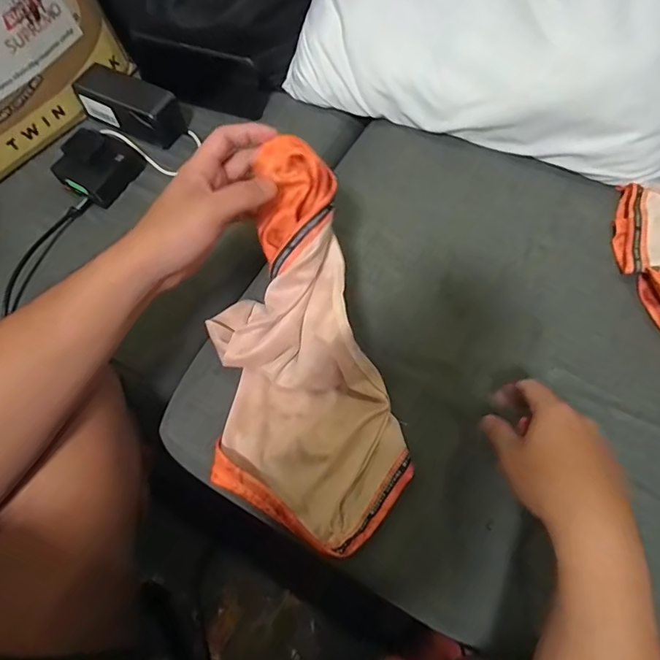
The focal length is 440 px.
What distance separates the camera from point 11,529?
1.066 feet

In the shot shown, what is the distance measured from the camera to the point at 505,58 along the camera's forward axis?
50.1cm

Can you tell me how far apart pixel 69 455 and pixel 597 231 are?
0.59 metres

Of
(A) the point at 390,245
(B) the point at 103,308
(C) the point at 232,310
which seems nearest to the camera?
(B) the point at 103,308

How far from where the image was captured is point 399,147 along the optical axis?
1.895ft

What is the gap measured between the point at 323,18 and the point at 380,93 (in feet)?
0.36

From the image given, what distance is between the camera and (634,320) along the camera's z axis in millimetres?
476

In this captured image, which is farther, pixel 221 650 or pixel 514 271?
pixel 221 650

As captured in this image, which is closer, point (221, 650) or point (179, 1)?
point (179, 1)

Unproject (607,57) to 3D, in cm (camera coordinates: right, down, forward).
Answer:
(29.0, -28.5, 46.5)

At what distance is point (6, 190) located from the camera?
55.9 centimetres

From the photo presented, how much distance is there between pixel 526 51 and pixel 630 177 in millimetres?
199

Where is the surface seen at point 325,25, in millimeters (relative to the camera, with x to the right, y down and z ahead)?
(-5, -375, 548)

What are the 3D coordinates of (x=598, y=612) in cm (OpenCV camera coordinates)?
(15.4, 16.2, 25.5)

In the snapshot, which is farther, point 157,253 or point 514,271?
point 514,271

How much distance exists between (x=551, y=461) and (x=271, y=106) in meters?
0.55

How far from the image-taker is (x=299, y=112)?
2.002ft

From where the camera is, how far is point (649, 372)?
0.46m

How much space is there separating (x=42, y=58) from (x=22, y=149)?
0.357 ft

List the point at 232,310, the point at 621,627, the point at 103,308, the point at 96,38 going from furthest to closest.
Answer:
the point at 96,38, the point at 232,310, the point at 103,308, the point at 621,627

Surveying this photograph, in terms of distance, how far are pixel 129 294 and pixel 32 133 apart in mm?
382

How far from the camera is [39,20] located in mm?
500

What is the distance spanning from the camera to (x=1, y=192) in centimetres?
55.7
